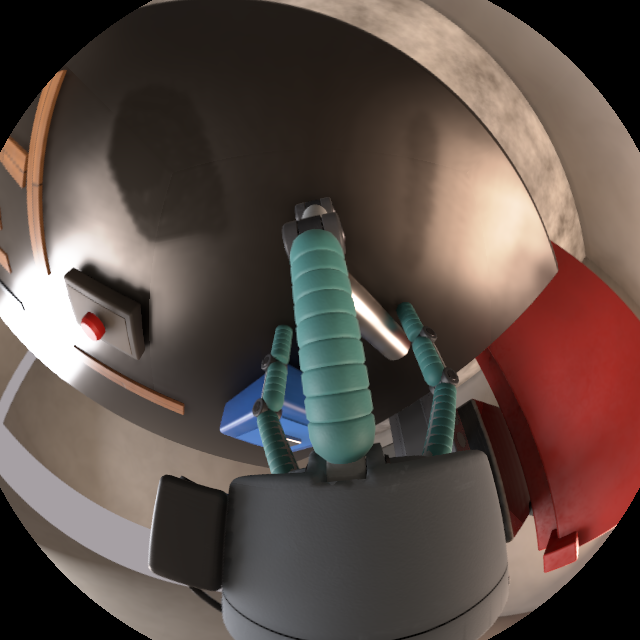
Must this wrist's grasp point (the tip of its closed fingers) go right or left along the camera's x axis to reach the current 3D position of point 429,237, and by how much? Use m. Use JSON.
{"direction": "right", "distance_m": 0.071}

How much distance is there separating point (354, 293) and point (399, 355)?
0.081m

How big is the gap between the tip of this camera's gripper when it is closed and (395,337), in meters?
0.063

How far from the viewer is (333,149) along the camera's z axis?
10.7cm

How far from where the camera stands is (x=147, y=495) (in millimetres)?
1400

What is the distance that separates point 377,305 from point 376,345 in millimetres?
37

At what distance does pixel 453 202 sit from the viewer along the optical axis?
12.5 centimetres

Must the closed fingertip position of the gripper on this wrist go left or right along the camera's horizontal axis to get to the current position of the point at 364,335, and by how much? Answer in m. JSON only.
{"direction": "right", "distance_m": 0.022}

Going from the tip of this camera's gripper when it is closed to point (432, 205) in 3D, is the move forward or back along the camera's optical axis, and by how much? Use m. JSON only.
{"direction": "back", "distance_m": 0.045}

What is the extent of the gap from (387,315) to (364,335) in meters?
0.025

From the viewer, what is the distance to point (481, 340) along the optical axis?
225mm

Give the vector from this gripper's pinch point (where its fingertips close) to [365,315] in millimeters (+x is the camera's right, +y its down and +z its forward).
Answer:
(20, 19, -16)

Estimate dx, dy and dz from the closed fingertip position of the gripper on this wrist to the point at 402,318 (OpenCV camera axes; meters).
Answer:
(0.056, 0.021, 0.001)

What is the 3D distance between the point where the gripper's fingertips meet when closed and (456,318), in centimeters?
13.5

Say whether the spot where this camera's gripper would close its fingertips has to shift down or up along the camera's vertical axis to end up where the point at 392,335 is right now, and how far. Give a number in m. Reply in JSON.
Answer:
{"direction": "down", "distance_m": 0.036}

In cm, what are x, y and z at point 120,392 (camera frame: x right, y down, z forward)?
(-46.2, 16.8, 33.3)

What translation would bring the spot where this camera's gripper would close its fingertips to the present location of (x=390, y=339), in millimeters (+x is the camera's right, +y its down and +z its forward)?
(45, 39, 2)

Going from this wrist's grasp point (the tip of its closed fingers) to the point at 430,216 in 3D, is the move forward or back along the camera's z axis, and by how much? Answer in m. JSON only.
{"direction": "back", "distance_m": 0.039}

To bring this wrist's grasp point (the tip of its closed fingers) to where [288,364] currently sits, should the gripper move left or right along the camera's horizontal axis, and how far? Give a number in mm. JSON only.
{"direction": "left", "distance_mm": 48}

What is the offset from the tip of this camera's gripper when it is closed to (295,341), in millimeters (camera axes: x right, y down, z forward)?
(-38, 44, 42)
